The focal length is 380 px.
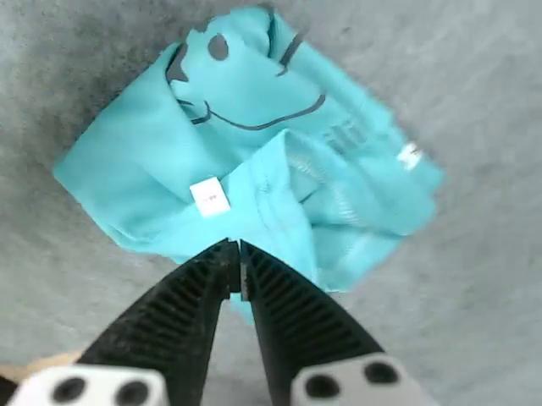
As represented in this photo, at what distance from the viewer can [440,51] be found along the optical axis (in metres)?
0.209

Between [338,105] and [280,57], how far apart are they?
3.9cm

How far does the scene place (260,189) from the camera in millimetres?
212

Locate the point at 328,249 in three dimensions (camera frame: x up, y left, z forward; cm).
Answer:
(-3.0, -3.6, 22.5)

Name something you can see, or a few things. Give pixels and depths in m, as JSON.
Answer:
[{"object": "teal shirt", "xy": [255, 169], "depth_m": 0.211}]

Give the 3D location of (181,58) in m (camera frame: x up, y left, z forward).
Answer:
(0.071, 0.043, 0.197)

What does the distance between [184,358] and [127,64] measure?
0.171 metres

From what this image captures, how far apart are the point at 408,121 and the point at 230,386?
0.696 ft

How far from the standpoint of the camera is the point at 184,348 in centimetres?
8.6

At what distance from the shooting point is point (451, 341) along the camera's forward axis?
10.39 inches

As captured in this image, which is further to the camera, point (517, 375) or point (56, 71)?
point (517, 375)

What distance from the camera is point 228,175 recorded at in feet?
0.697

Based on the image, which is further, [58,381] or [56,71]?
[56,71]

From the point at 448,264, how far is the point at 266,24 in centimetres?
18.1

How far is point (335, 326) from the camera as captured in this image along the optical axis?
92 mm

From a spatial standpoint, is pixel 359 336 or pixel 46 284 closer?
pixel 359 336

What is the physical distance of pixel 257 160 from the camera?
0.688ft

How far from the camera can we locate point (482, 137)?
223mm
